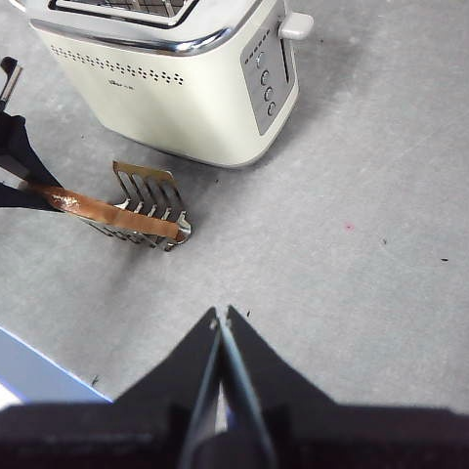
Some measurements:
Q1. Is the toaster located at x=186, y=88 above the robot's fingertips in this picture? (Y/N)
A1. Y

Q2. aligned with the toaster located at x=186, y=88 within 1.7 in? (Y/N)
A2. N

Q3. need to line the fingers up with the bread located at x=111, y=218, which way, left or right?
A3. left

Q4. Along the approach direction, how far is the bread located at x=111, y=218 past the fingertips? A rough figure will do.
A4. 25 cm

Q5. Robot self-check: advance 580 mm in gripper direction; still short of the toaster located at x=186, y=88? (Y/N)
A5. N

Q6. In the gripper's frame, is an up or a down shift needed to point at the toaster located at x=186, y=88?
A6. up

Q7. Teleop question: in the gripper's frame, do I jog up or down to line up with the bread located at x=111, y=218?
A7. down

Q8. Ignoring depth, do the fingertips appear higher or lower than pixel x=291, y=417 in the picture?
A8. higher

